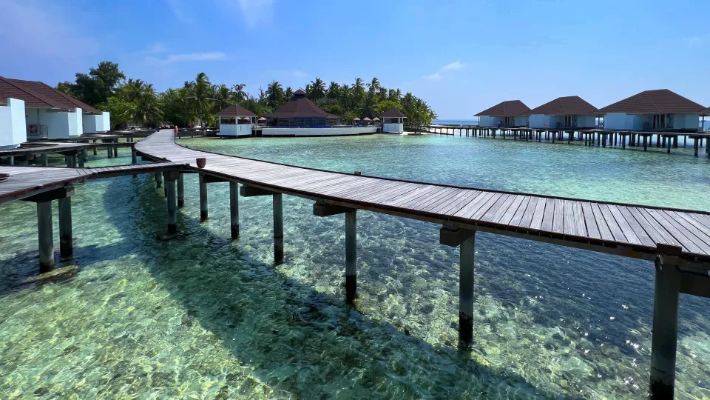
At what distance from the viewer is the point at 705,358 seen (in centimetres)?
613

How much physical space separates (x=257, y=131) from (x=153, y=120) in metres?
16.3

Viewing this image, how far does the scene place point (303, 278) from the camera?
30.3 ft

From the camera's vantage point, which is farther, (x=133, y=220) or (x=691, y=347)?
(x=133, y=220)

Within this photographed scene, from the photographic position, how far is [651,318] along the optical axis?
7375 mm

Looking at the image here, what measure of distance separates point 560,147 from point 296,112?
130 feet

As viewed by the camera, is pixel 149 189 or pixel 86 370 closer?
pixel 86 370

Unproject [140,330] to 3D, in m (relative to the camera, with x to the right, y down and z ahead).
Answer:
(-3.52, 2.14, 6.88)

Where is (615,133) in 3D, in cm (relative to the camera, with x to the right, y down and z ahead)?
(2956, -750, 4759)

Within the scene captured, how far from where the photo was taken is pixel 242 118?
2389 inches

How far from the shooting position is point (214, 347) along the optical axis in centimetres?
645

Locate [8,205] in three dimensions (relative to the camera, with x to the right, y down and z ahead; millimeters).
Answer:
(-13103, 210, 15875)

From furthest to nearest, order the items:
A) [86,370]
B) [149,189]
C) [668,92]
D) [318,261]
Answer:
[668,92] > [149,189] > [318,261] > [86,370]

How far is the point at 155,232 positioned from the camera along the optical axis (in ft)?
41.1

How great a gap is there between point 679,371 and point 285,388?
544 cm

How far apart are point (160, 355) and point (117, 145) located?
24602 millimetres

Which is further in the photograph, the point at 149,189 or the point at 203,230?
the point at 149,189

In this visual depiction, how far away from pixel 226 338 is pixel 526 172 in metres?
24.3

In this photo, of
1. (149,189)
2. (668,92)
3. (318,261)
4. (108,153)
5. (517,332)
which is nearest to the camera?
(517,332)

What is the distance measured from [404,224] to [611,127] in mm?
45186

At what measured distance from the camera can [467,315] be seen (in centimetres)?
665

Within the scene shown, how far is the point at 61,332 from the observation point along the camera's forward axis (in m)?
6.74

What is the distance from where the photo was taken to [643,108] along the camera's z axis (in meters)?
44.0
